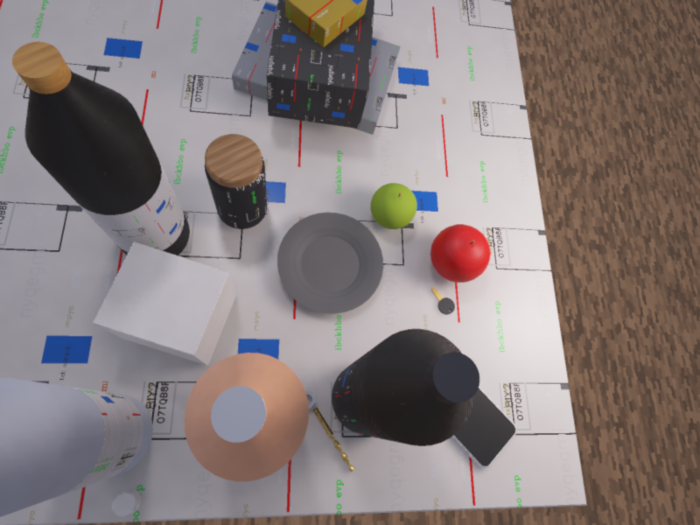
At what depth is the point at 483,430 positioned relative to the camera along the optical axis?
574 millimetres

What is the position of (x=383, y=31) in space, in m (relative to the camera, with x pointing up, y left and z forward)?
(0.384, -0.056, 0.764)

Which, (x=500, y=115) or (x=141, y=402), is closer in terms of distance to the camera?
(x=141, y=402)

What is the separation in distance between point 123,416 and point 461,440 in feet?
1.251

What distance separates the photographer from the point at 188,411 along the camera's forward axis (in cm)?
32.0

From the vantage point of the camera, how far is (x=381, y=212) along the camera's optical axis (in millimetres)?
608

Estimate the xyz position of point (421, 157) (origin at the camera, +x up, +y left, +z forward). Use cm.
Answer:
(15.9, -10.8, 69.7)

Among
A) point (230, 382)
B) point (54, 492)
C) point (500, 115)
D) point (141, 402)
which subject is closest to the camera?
point (230, 382)

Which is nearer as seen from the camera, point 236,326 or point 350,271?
point 236,326

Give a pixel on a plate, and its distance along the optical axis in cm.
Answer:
(330,262), 61.9 cm

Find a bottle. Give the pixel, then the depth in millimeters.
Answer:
(99, 152), 364 millimeters

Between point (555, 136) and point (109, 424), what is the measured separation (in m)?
1.939

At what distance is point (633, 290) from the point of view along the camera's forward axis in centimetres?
171.7

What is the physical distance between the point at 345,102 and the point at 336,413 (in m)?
0.395

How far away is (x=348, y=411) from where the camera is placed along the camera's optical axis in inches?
17.65

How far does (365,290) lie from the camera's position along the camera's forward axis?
23.77 inches

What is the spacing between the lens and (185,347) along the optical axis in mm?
470

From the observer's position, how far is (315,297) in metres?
0.594

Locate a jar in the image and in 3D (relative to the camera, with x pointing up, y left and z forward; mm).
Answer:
(237,180), at (88, 121, 498)

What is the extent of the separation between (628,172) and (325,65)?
175.6cm
